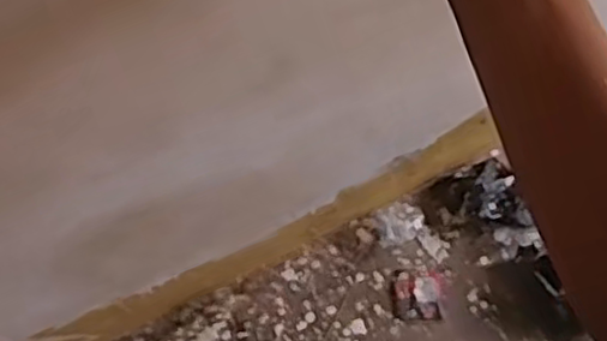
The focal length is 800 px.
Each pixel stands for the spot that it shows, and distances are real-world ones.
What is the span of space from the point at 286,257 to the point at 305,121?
1.818ft

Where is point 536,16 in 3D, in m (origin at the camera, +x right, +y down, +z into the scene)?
(0.119, -0.079, 0.417)

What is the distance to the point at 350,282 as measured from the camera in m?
1.47

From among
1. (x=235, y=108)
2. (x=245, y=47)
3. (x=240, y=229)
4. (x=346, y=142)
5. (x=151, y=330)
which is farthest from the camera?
(x=151, y=330)

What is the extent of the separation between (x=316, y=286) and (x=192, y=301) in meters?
0.23

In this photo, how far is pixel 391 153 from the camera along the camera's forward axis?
1166 millimetres

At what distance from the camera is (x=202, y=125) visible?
0.89m

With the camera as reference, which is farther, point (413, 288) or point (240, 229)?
point (413, 288)

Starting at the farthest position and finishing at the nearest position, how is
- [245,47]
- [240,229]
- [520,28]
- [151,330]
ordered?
[151,330], [240,229], [245,47], [520,28]

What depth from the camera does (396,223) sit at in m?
1.50

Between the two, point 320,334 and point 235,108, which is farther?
point 320,334

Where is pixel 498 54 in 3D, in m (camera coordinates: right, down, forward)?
(0.103, -0.061, 0.432)

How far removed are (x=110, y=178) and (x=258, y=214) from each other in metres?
0.36

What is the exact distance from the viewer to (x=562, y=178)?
0.42m

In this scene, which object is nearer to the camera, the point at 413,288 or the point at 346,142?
the point at 346,142

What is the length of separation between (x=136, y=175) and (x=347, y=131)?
0.28m

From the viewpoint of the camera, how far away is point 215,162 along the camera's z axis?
0.99m

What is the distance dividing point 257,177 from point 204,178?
0.10m

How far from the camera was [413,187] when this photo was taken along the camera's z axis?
1498mm

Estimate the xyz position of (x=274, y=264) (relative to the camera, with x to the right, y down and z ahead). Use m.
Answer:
(-0.054, 0.172, 1.465)

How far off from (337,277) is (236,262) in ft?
0.62

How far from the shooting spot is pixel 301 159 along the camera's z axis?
1088 mm

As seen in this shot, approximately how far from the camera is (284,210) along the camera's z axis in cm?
126.1
